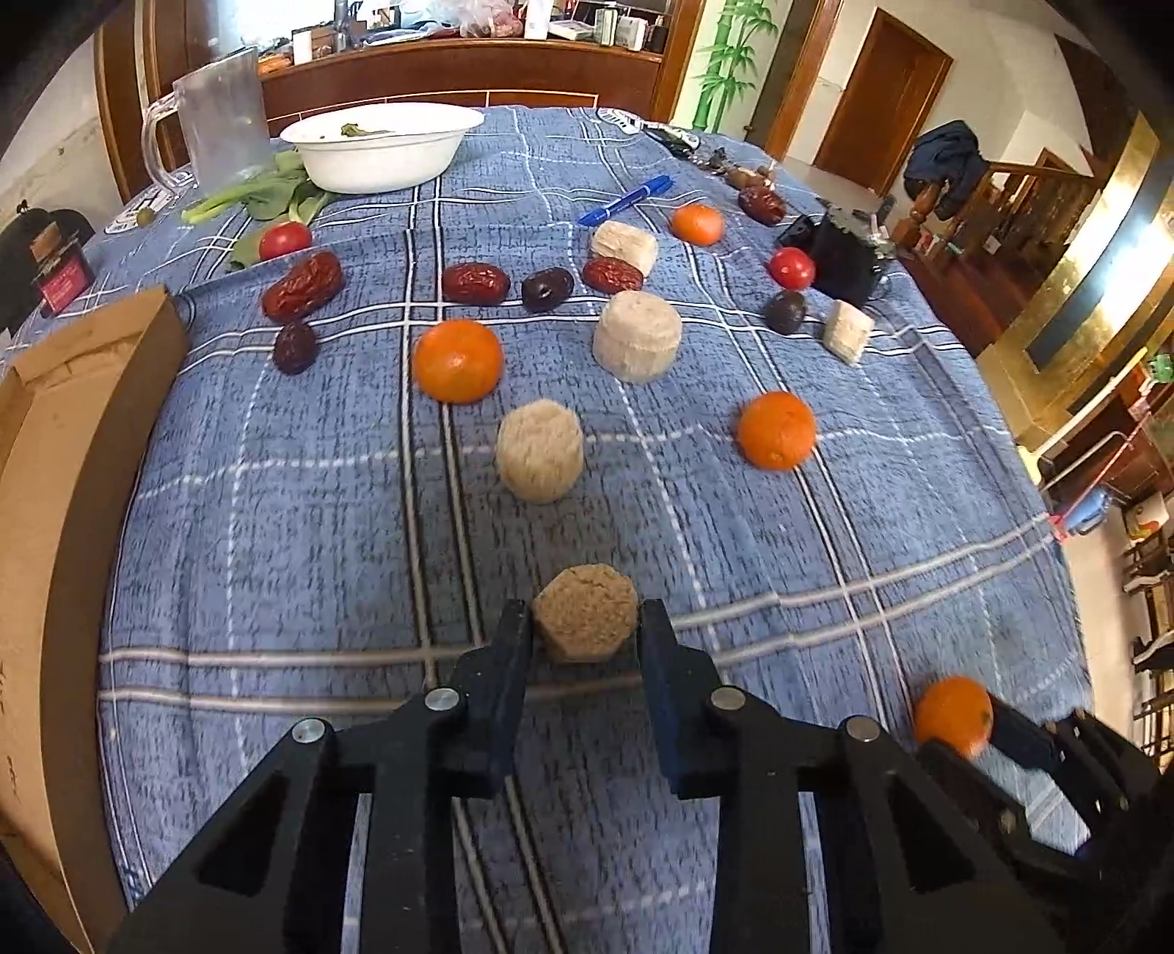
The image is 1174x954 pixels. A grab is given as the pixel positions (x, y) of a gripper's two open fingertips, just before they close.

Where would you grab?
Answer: [[720, 400], [817, 484]]

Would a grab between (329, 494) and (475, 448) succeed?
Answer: No

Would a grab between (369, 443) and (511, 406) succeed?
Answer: No

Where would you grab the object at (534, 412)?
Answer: [[465, 453], [611, 469]]

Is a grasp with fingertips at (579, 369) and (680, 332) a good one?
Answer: Yes

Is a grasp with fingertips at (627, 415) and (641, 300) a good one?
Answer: Yes

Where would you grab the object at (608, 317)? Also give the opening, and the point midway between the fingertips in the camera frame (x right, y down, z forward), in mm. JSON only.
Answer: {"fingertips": [[571, 329], [696, 371]], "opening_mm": 56, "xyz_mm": [21, -61, 183]}

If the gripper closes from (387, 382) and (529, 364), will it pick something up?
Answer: Yes

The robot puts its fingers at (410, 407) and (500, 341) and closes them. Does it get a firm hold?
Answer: Yes

